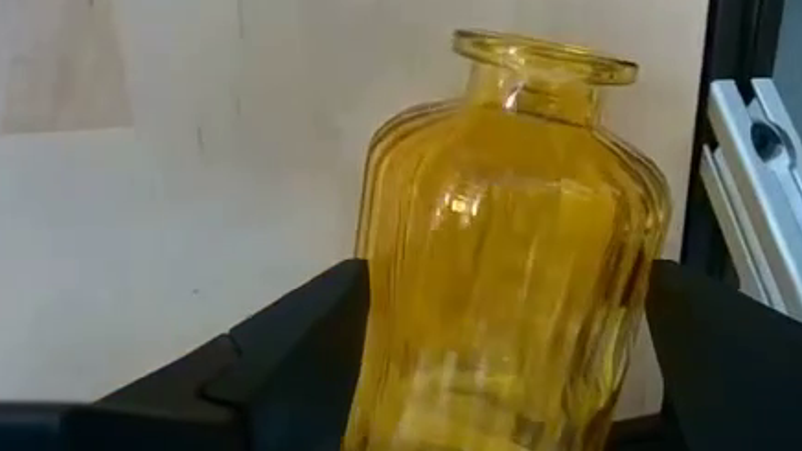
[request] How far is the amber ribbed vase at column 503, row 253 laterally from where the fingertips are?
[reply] 3 mm left.
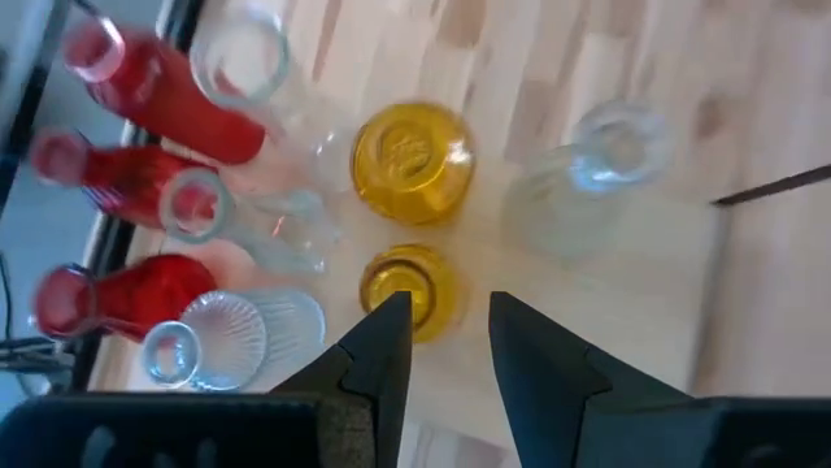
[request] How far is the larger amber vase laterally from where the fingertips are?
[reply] 12 mm left.
